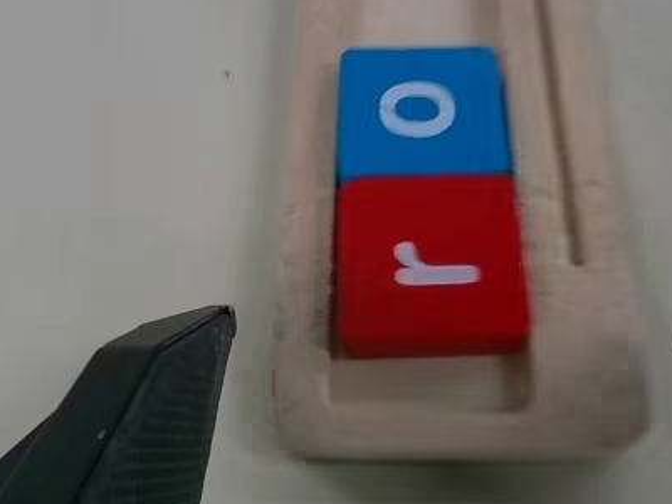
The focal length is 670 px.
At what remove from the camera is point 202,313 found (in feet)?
0.314

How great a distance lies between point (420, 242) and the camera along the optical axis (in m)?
0.107

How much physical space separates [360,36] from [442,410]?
0.273 feet

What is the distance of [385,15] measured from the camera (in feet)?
0.479

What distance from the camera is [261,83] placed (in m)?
0.159

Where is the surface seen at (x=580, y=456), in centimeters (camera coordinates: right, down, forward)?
(3.8, 3.2, 9.6)

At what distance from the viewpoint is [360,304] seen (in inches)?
4.05

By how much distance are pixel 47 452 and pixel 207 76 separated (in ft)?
0.368

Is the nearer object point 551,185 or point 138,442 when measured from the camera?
point 138,442

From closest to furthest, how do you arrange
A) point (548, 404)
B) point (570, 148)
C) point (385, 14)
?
1. point (548, 404)
2. point (570, 148)
3. point (385, 14)

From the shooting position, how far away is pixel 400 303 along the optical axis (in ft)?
0.336

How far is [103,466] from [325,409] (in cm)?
4.6

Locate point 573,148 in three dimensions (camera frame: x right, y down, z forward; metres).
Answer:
(0.045, -0.020, 0.120)

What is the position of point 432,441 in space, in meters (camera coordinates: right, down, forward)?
(0.015, 0.030, 0.100)

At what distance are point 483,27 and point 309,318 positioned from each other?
0.252 feet

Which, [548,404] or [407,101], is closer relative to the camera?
[548,404]

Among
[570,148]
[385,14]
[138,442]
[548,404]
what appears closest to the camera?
[138,442]

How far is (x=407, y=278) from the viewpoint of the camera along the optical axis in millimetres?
104

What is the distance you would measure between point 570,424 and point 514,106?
0.062 m

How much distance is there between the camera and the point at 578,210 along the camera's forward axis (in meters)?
0.114

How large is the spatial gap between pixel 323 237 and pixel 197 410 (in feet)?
0.134

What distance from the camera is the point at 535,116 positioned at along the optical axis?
0.411 feet

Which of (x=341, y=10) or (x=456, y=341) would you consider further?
(x=341, y=10)
